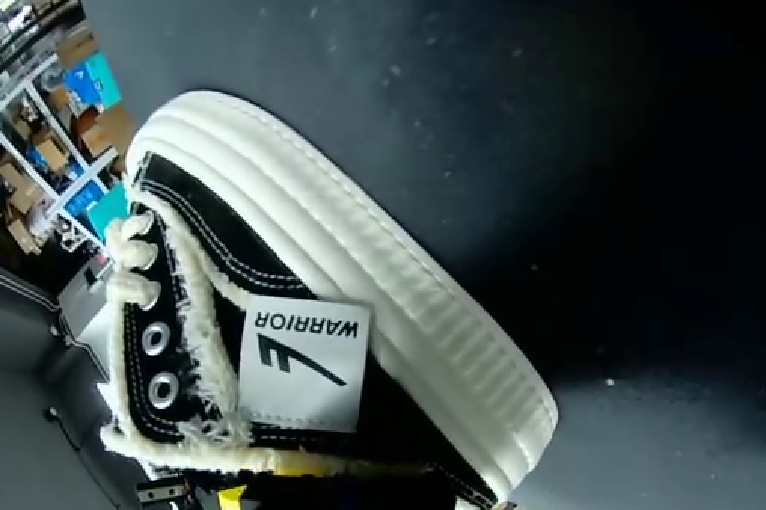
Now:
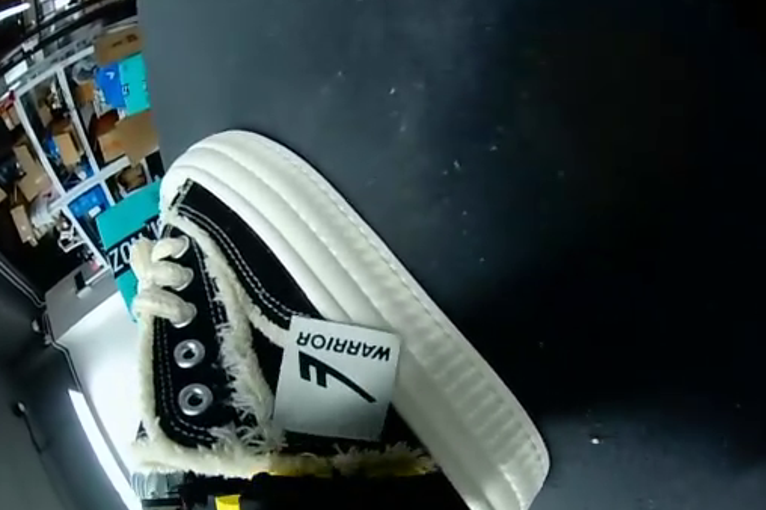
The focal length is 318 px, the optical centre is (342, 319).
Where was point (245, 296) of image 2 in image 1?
[210, 264]
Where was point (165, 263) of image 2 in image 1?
[132, 242]
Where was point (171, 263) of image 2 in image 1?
[137, 241]
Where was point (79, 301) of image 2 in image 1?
[92, 296]
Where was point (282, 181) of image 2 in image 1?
[242, 138]
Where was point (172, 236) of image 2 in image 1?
[138, 213]
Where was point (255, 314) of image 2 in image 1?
[223, 282]
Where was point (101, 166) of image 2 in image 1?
[90, 162]
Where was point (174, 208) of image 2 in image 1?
[137, 185]
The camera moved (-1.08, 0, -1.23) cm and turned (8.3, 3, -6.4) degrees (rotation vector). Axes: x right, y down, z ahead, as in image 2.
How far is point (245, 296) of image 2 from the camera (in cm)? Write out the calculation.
Match in image 1: (210, 264)
Lens distortion: too large to triangulate
Depth ≈ 11.2 cm
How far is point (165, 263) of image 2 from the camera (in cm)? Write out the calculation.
Match in image 1: (132, 242)
Lens distortion: too large to triangulate
Depth ≈ 12.1 cm
